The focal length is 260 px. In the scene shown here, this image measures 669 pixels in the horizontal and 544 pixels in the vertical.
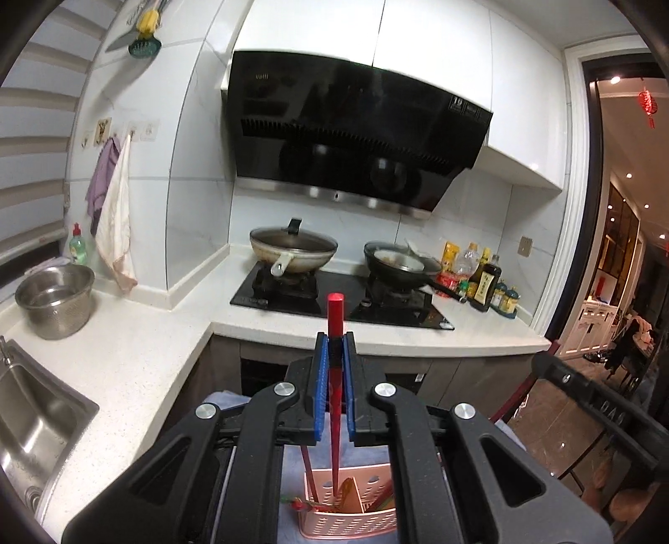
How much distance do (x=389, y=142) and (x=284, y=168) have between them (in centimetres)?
42.7

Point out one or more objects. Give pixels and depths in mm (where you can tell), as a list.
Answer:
- wok [402, 264]
- white counter [126, 343]: 426 mm
- lidded pan [293, 251]: 788 mm
- red chopstick [335, 318]: 118 mm
- sink [29, 423]
- steel pot [57, 299]

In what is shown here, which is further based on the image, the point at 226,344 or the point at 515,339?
the point at 515,339

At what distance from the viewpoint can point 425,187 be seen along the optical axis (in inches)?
39.33

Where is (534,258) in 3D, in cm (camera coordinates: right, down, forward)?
(97.5, -6.4, 98.2)

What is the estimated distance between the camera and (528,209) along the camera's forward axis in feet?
3.412

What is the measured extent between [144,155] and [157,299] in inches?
15.43

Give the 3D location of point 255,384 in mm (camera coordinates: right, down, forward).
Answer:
(-248, 352, 721)

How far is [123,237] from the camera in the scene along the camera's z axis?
1.621 ft

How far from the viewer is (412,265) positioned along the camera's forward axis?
0.968 metres

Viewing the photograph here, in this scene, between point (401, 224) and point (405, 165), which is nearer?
point (405, 165)

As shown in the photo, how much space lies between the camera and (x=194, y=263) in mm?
776

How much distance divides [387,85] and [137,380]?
991 millimetres

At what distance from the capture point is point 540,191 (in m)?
0.944

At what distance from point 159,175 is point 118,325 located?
15.40 inches

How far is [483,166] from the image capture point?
3.387 feet

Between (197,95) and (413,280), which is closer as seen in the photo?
(197,95)

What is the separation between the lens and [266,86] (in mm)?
631
